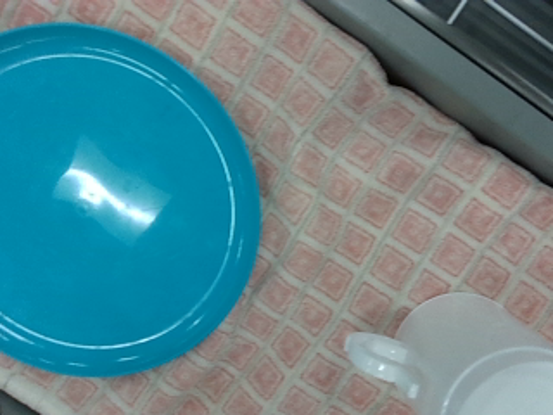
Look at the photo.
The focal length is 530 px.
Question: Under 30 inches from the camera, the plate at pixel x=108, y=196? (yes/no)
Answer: yes

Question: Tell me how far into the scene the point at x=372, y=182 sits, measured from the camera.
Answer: 10.5 inches

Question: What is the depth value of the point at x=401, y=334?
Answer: 10.6 inches

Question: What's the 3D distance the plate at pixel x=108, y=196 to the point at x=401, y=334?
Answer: 6.5 inches

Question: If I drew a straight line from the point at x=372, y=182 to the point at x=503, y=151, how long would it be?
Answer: 2.6 inches

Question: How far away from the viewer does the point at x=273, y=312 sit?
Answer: 10.9 inches

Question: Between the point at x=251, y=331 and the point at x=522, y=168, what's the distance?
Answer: 6.3 inches

